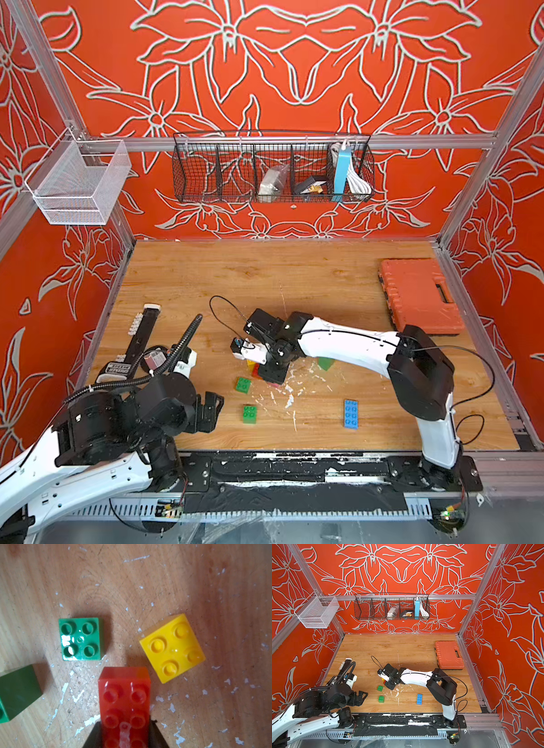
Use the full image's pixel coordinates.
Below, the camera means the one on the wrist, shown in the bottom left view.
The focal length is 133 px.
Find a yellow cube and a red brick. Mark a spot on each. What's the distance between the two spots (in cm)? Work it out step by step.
Yellow cube: pixel (172, 648), depth ≈ 8.7 cm
Red brick: pixel (124, 701), depth ≈ 7.9 cm
Difference across the image ≈ 4.3 cm
Depth difference = 8.7 - 7.9 = 0.8 cm
Straight-line distance = sqrt(difference across the image^2 + depth difference^2) = sqrt(4.3^2 + 0.8^2) = 4.4 cm
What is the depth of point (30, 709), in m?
0.139
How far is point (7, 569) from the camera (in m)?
0.115
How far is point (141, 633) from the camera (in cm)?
11.9
